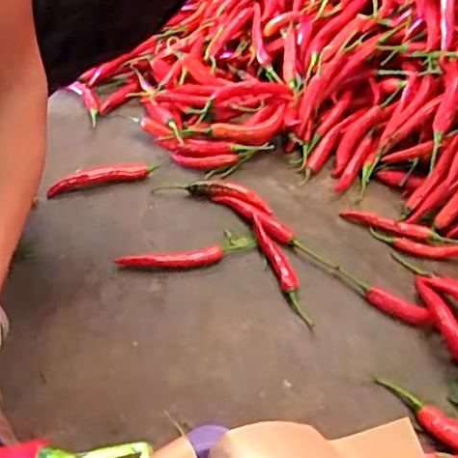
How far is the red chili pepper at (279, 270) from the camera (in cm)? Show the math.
Opposite edges: (253, 214), (312, 327)
True size ≈ 13.7 cm
Size in the image = sqrt((312 - 253)^2 + (327 - 214)^2) = 127 px
Focal length ≈ 590 px
Depth = focal length * true size / size in the image = 590 * 13.7 / 127 = 63.6 cm
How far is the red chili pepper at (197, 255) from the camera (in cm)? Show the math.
Opposite edges: (129, 266), (252, 236)
True size ≈ 13.8 cm
Size in the image = sqrt((252 - 129)^2 + (266 - 236)^2) = 127 px
Depth = focal length * true size / size in the image = 590 * 13.8 / 127 = 64.1 cm
